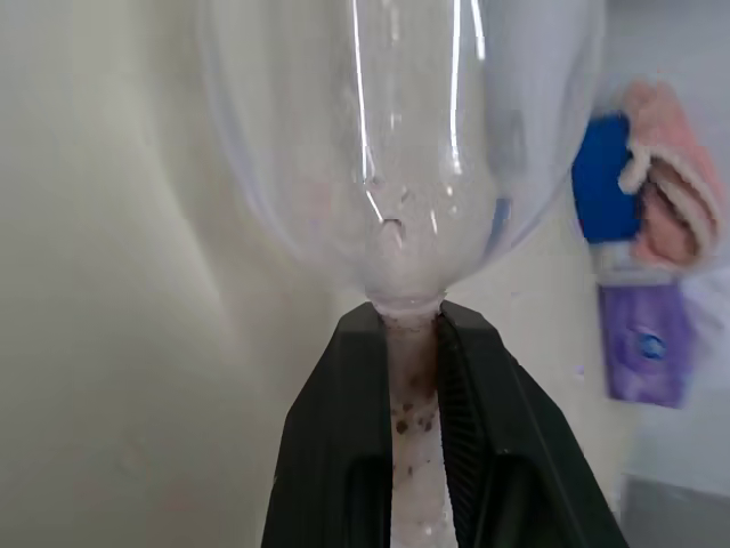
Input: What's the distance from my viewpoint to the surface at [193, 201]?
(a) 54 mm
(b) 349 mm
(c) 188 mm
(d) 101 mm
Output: (d)
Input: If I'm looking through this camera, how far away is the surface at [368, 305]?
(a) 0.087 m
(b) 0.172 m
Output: (a)
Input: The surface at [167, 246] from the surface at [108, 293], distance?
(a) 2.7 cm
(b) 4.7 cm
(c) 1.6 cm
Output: (c)
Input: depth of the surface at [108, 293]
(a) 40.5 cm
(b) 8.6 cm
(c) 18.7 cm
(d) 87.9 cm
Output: (b)
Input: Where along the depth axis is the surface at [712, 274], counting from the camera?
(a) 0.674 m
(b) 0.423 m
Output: (b)
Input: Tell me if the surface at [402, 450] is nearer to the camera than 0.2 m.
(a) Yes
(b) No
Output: (a)
